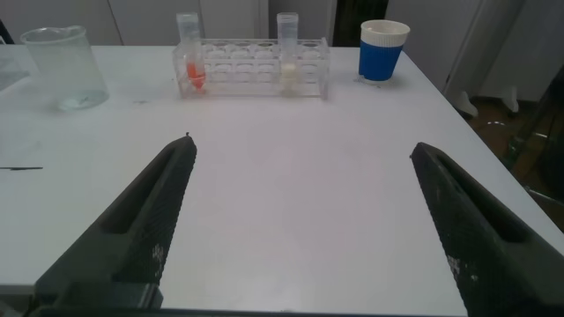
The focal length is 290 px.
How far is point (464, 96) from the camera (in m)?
1.641
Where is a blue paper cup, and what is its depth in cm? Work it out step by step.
Location: (384, 33)
Endpoints: (382, 80), (385, 20)
Size in the image = √((385 - 382)² + (80 - 20)²) = 60 px
Real size ≈ 9.7 cm
Distance from the camera = focal length · real size / size in the image = 290 · 9.7 / 60 = 46.9 cm
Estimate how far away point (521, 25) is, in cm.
152.2
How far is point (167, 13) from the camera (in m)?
1.258
